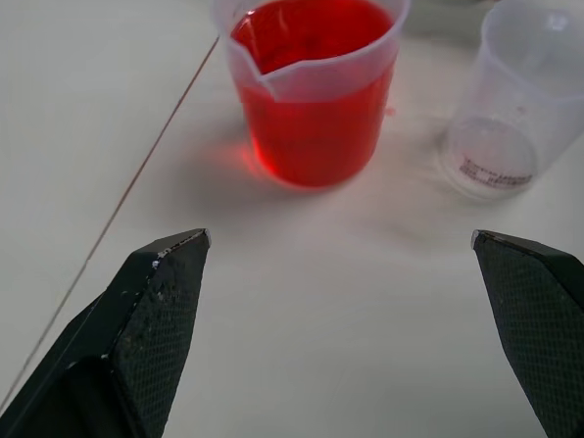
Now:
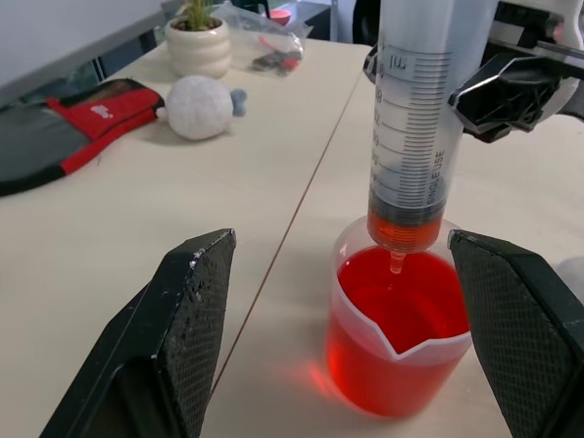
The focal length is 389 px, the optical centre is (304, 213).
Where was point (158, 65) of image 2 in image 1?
out of view
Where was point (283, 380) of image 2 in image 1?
[208, 160]
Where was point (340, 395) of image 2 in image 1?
[264, 171]
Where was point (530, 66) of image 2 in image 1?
out of view
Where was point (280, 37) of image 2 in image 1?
out of view
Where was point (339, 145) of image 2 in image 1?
out of view
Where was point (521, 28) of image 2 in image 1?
out of view
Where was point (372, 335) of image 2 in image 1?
[247, 72]
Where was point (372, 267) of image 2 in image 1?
[281, 20]
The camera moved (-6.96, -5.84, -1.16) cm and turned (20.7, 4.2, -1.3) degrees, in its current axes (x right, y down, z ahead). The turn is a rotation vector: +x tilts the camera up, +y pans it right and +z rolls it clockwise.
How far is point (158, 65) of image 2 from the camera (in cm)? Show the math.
Same point in image 1: out of view, so can't triangulate
Depth by eye: about 61.8 cm
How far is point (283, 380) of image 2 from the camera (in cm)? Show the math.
Same point in image 1: (208, 160)
Lens distortion: small
With the camera's turn undone = (208, 160) rotated by (-20.7, -4.2, 1.3) degrees = (175, 300)
Shift in x = 175 - 283 = -108 px
Pixels from centre = 175 - 304 = -129 px
Depth = (focal length * move right - pixels from centre * move ahead) / shift = (389 * (-6.96) - (-129) * (-1.16)) / (-108) = (-2707.44 - 149.64) / (-108) = -2857.08 / (-108) = 26.5 cm
